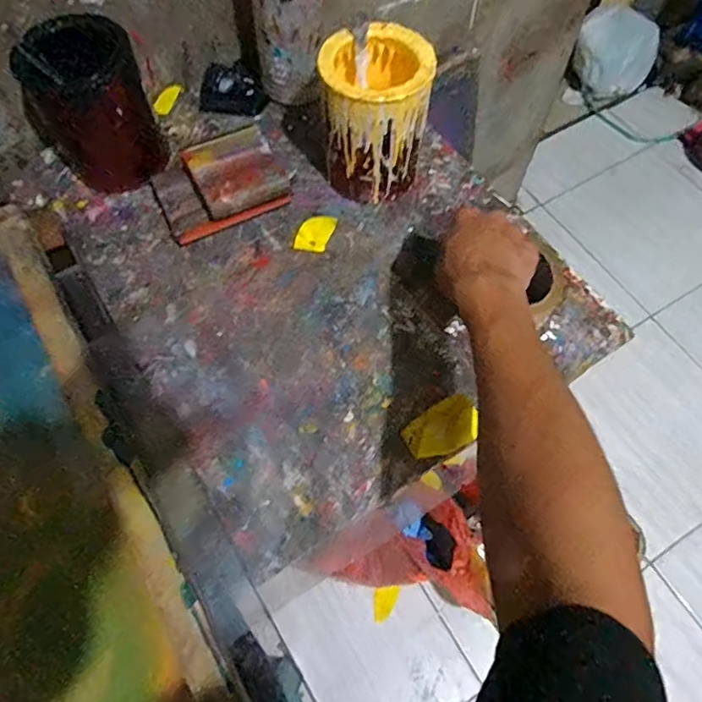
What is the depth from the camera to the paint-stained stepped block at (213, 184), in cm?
58.4
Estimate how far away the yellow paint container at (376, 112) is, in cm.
56.9
